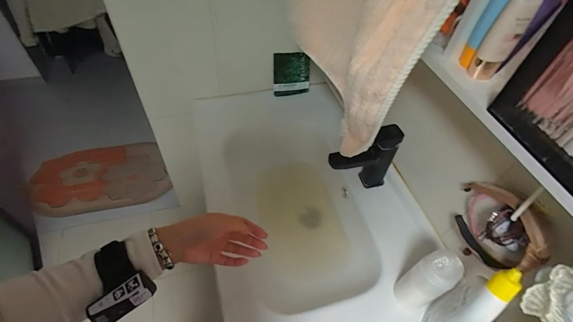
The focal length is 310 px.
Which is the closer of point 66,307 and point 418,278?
point 66,307

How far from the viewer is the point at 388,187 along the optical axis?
76.8cm

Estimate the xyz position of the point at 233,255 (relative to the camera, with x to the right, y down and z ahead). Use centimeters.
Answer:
(-8.2, 14.7, 48.2)

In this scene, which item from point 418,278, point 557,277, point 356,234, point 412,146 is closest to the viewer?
point 557,277

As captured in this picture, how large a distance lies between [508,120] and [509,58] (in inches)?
3.87

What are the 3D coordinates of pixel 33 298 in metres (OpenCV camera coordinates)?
(-0.278, 0.151, 0.341)

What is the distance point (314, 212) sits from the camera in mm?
838

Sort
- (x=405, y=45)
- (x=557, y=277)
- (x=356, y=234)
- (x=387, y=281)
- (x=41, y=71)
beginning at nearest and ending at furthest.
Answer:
(x=405, y=45), (x=557, y=277), (x=387, y=281), (x=356, y=234), (x=41, y=71)

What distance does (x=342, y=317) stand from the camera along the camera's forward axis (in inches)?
22.71

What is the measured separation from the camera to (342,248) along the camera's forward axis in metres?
0.781

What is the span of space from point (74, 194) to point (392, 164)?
57.16 inches

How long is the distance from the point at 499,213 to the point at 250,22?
867mm

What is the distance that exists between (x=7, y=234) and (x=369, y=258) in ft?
4.384

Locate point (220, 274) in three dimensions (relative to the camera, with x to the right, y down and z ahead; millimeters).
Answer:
(-152, 260, 709)

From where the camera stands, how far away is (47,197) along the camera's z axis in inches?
56.93

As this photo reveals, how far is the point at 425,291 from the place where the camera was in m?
0.531

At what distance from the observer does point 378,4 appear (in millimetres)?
331

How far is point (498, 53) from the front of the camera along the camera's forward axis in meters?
0.394

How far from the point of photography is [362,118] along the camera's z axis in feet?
1.377

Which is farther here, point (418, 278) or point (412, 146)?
point (412, 146)

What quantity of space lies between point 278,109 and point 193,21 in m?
0.346

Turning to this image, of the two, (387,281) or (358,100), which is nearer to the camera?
(358,100)

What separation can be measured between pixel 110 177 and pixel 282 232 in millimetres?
1139
